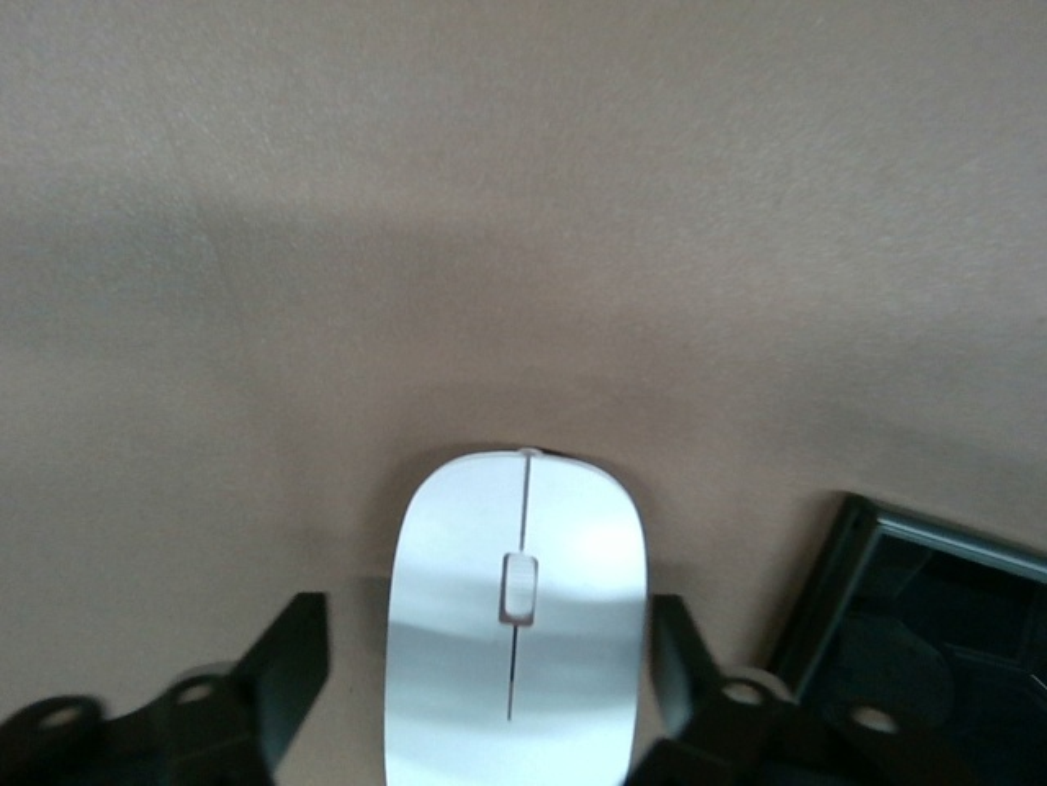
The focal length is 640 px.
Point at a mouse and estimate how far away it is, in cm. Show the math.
Location: (517, 593)
Opposite edges: (390, 617), (643, 617)
Apparent size = 643 - 390 = 253 px
Physical size ≈ 5.3 cm
Depth = focal length · physical size / apparent size = 640 · 5.3 / 253 = 13.4 cm
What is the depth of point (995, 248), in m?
0.135
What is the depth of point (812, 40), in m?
0.128
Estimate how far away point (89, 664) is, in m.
0.164
